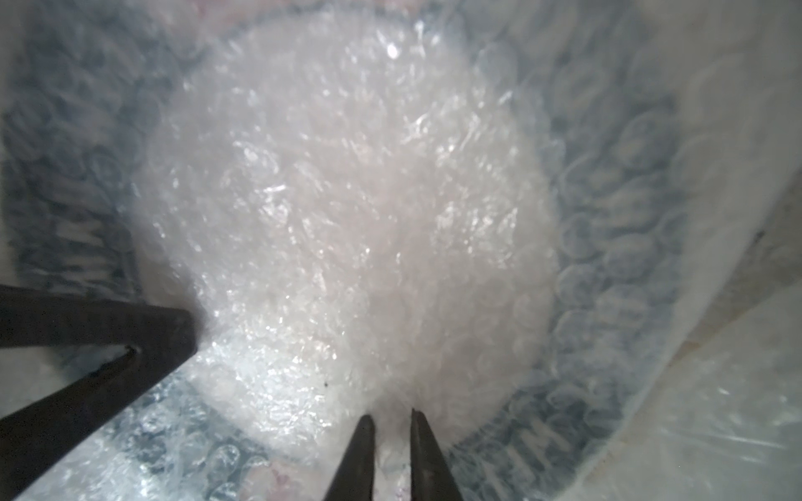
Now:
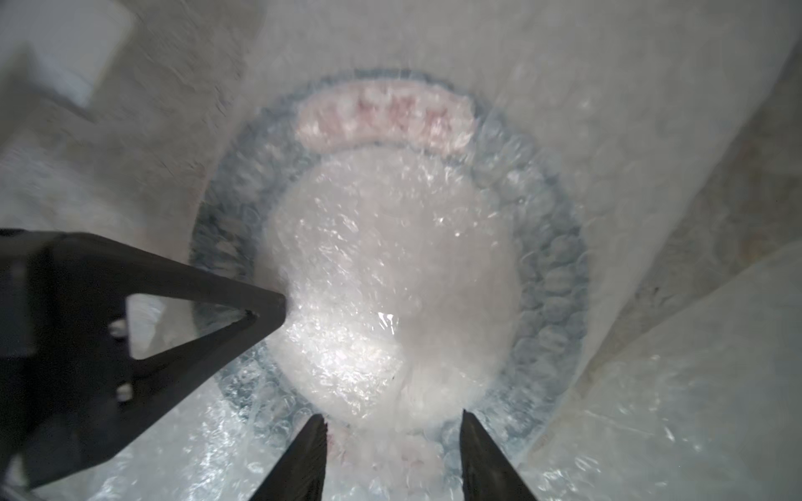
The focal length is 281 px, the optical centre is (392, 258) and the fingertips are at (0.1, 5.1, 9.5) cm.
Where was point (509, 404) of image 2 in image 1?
[550, 413]
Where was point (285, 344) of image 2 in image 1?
[208, 372]
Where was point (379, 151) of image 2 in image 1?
[297, 20]
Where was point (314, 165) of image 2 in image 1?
[188, 59]
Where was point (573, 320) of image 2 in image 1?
[661, 272]
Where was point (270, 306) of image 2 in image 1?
[161, 332]
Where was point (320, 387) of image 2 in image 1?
[271, 423]
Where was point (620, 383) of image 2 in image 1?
[718, 386]
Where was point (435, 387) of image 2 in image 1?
[430, 398]
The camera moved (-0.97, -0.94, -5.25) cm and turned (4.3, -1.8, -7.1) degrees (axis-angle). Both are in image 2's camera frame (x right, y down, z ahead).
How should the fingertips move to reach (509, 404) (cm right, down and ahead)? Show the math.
In image 1: (550, 413)
Lens distortion: small
With the camera's turn undone = (550, 413) rotated by (-4.3, 1.8, 7.1) degrees = (547, 465)
Disparity in y = 465 − 404 = 61 px
Pixels from centre = 465 − 258 = 207 px
Depth = (focal length × move down − pixels from centre × move ahead) ÷ disparity = (281 × (-0.94) − 207 × (-5.25)) ÷ 61 = (-264.14 − (-1086.75)) ÷ 61 = 822.61 ÷ 61 = 13.5 cm
Right of the camera ≈ 5.6 cm
Down from the camera ≈ 6.6 cm
From the fingertips = (right, down, depth) − fingertips = (5.6, 6.6, 13.5) − (0.1, 5.1, 9.5) = (5.5, 1.5, 4.0) cm
Is that point where the fingertips would close? no
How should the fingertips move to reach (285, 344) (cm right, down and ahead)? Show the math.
In image 1: (208, 372)
Lens distortion: small
With the camera's turn undone = (208, 372) rotated by (-4.3, 1.8, 7.1) degrees = (201, 371)
Disparity in x = 201 − 285 = -84 px
Pixels from centre = 201 − 392 = -191 px
Depth = (focal length × move right − pixels from centre × move ahead) ÷ disparity = (281 × (-0.97) − (-191) × (-5.25)) ÷ (-84) = (-272.57 − 1002.75) ÷ (-84) = -1275.32 ÷ (-84) = 15.2 cm
Right of the camera ≈ -5.7 cm
Down from the camera ≈ 4.3 cm
From the fingertips = (right, down, depth) − fingertips = (-5.7, 4.3, 15.2) − (0.1, 5.1, 9.5) = (-5.8, -0.8, 5.7) cm
Is that point where the fingertips would close? no
